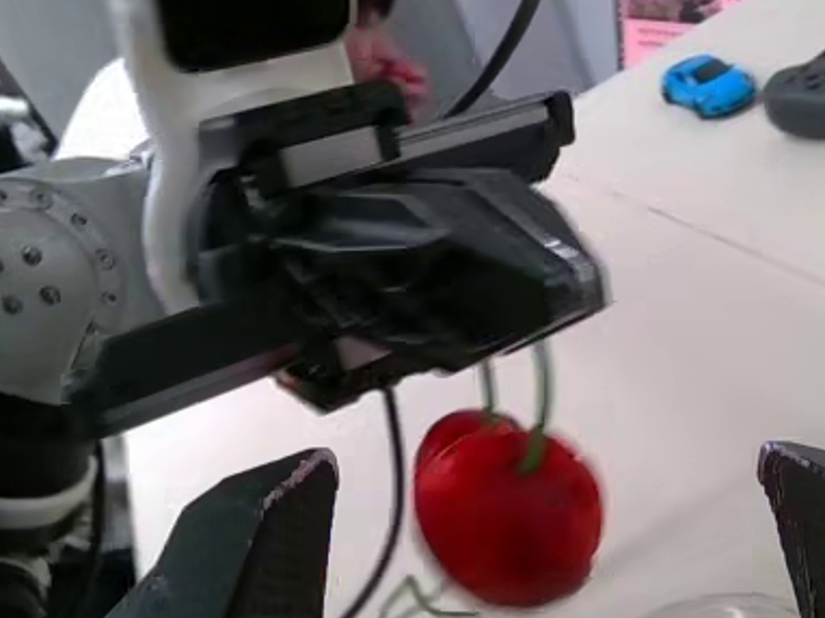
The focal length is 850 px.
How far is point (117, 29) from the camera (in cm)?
15.9
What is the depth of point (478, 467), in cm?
14.6
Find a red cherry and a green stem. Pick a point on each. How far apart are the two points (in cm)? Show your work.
Red cherry: pixel (510, 532), depth ≈ 14.6 cm
Green stem: pixel (534, 457), depth ≈ 14.8 cm
Gap in the image plane ≈ 1.4 cm
Depth gap = 14.8 - 14.6 = 0.2 cm
Straight-line distance = √(gap in the image plane² + depth gap²) = √(1.4² + 0.2²) = 1.4 cm
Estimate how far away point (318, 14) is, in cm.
16.3
